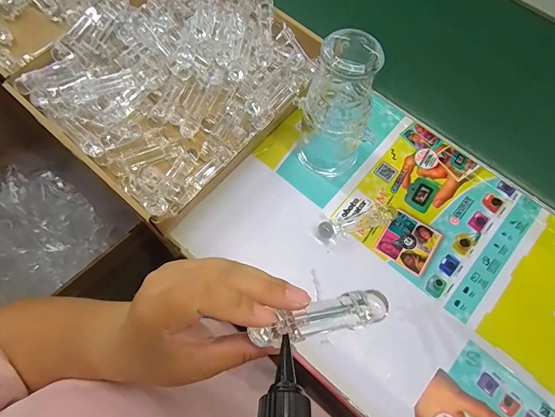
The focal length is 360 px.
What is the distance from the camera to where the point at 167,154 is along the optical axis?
0.46 metres

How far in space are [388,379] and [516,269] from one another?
19.9 centimetres

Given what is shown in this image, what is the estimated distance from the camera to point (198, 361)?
211 mm

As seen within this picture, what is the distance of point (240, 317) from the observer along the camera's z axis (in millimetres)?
188

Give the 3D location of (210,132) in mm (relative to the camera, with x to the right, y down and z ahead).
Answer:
(-85, -97, 462)

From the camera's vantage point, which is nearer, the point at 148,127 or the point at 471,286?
the point at 471,286

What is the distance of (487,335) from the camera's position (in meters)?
0.40

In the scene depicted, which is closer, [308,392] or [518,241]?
[518,241]

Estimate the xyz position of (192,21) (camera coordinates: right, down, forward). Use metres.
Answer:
(-0.112, -0.245, 0.478)

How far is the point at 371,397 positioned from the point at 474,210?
0.821ft

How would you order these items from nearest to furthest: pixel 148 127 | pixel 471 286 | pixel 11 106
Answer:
pixel 471 286 < pixel 148 127 < pixel 11 106

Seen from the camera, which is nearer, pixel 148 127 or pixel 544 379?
pixel 544 379

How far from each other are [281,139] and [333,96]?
13.9 centimetres

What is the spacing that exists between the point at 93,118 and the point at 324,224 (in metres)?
0.32

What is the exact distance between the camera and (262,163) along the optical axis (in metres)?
0.46

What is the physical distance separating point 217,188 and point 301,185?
105 mm

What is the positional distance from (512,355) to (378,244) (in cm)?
18.0

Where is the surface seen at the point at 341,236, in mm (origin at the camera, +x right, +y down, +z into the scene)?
(76, 34, 432)

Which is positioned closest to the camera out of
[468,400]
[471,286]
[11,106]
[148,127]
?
[468,400]

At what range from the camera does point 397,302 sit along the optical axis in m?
0.41

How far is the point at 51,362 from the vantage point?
288mm

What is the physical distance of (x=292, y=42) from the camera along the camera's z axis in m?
0.49

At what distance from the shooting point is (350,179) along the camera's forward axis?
0.46 metres
